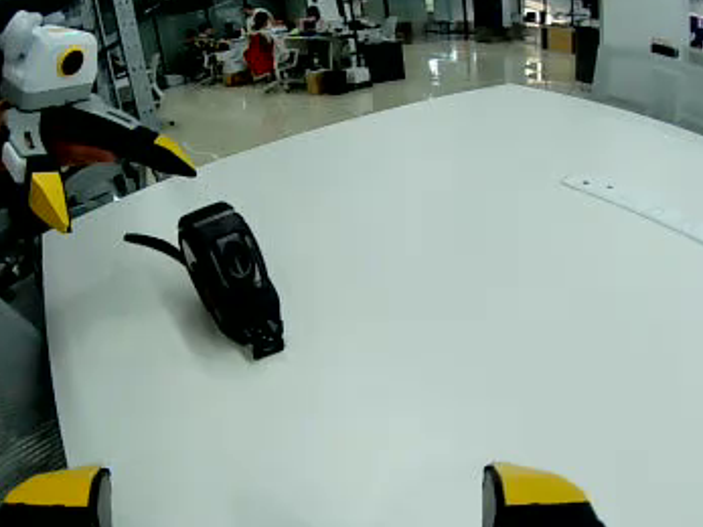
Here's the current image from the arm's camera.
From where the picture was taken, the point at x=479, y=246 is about 385 mm away.
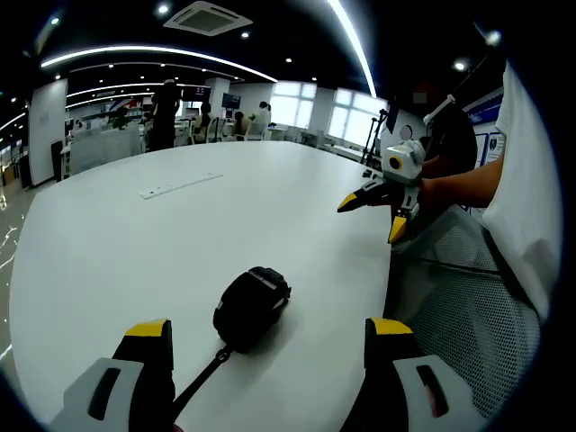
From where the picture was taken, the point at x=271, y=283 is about 175 mm away.
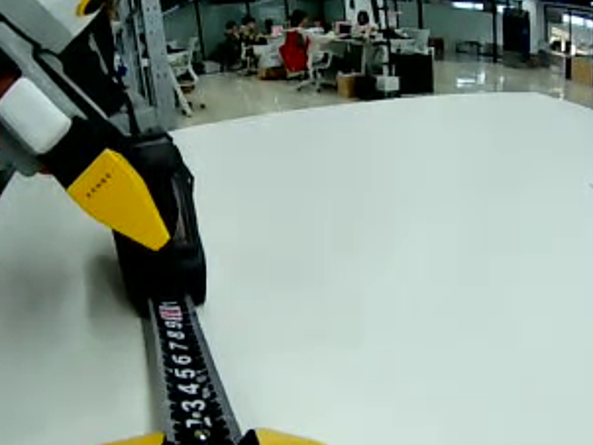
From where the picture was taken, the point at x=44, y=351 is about 176 mm away.
